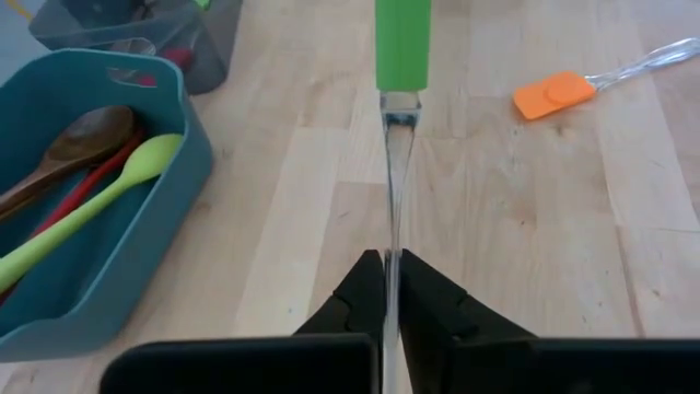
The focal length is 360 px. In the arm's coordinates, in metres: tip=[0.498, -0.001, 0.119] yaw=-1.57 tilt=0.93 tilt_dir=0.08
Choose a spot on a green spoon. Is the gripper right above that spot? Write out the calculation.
Green spoon: pixel (147, 163)
Spot straight below the gripper: (392, 341)
Offset right in the image ≈ -0.176 m
Offset up in the image ≈ 0.125 m
Image right, in the arm's axes = (cos(yaw), sin(yaw)) = (cos(-1.57), sin(-1.57)) = (0.001, -1.000)
Image up, in the arm's axes = (-sin(yaw), cos(yaw)) = (1.000, 0.001)
Move = offset right × image right + offset up × image up = -0.176 × (0.001, -1.000) + 0.125 × (1.000, 0.001) = (0.125, 0.176) m
Target = tip + move = (0.498, -0.001) + (0.125, 0.176) = (0.623, 0.175) m
Length of the move = √(0.125² + 0.176²) = 0.216 m
Lined up (within 0.02 m)? 0.216 ≥ 0.02, so no
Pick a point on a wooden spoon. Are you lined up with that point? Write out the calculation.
Wooden spoon: pixel (98, 132)
Spot straight below the gripper: (392, 341)
Offset right in the image ≈ -0.221 m
Offset up in the image ≈ 0.153 m
Image right, in the arm's axes = (cos(yaw), sin(yaw)) = (cos(-1.57), sin(-1.57)) = (0.001, -1.000)
Image up, in the arm's axes = (-sin(yaw), cos(yaw)) = (1.000, 0.001)
Move = offset right × image right + offset up × image up = -0.221 × (0.001, -1.000) + 0.153 × (1.000, 0.001) = (0.153, 0.221) m
Target = tip + move = (0.498, -0.001) + (0.153, 0.221) = (0.651, 0.220) m
Length of the move = √(0.153² + 0.221²) = 0.269 m
Lined up (within 0.02 m)? 0.269 ≥ 0.02, so no
